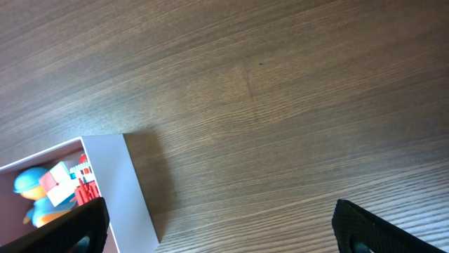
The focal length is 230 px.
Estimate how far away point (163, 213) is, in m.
0.362
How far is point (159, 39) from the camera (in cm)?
36.3
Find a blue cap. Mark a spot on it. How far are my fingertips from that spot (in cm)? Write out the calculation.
Where the fingertips would meet: at (222, 209), depth ≈ 9.5 cm
Blue cap: at (27, 179), depth ≈ 34.4 cm
Ahead = object depth - fingertip depth = 34.4 - 9.5 = 24.9 cm
Right of the fingertips ≈ -29.8 cm
Down from the fingertips ≈ 4.7 cm
Total distance = √(ahead² + right² + down²) = √(24.9² + (-29.8)² + 4.7²) = 39.1 cm
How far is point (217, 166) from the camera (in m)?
0.349
